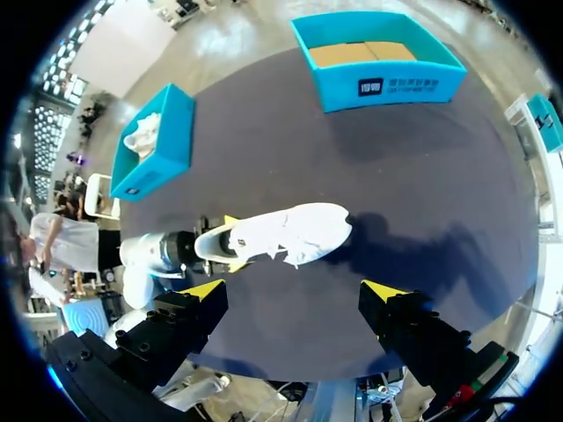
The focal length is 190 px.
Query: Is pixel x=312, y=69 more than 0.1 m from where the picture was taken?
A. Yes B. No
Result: A
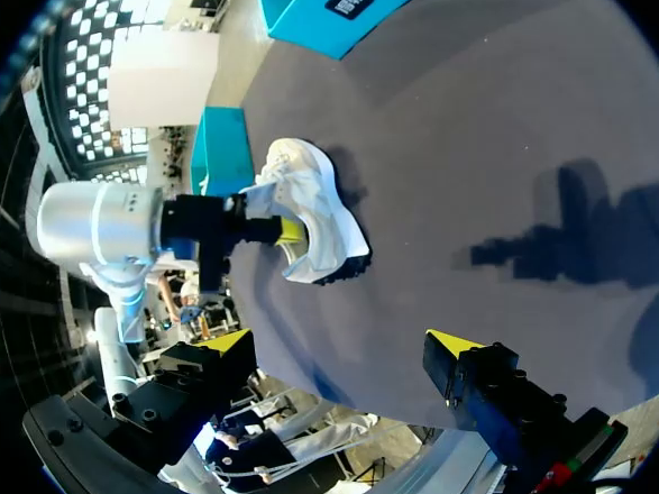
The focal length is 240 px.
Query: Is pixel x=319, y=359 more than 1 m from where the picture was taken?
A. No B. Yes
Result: A
